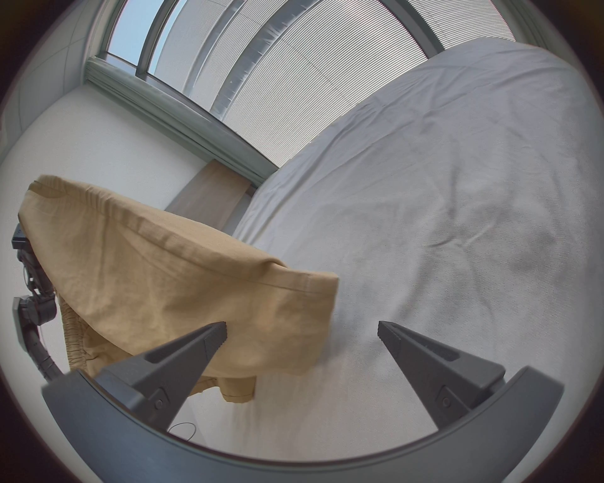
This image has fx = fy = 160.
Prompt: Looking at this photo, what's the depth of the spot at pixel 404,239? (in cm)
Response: Depth: 17.3cm.

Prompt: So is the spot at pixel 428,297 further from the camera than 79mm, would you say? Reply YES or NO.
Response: YES

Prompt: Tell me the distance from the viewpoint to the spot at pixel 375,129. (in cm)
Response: Maybe 37.0cm.

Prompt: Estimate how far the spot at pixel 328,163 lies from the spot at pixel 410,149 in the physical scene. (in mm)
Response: Somewhere around 276mm.

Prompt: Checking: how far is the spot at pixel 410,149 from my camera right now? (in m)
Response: About 0.233m.

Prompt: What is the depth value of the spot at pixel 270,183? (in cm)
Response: Somewhere near 103.6cm.

